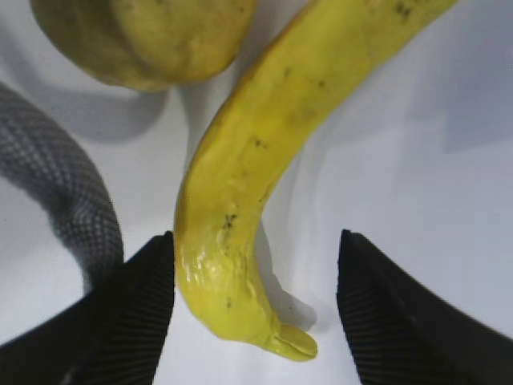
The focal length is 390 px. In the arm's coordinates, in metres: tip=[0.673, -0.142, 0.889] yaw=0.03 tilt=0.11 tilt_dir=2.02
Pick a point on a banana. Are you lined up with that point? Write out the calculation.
Banana: pixel (241, 217)
Spot straight below the gripper: (256, 215)
Error right in the image: about -0.006 m
Error up in the image: about -0.001 m
Image right, in the arm's axes = (cos(yaw), sin(yaw)) = (cos(0.03), sin(0.03)) = (1.000, 0.030)
Image up, in the arm's axes = (-sin(yaw), cos(yaw)) = (-0.030, 1.000)
Move = error right * image right + error up * image up = -0.006 * (1.000, 0.030) + (-0.001) * (-0.030, 1.000) = (-0.006, -0.001) m
Goal = tip + move = (0.673, -0.142) + (-0.006, -0.001) = (0.667, -0.143) m
Distance to move = sqrt((-0.006)^2 + (-0.001)^2) = 0.006 m
Lined up (within 0.02 m)? 0.006 < 0.02, so yes
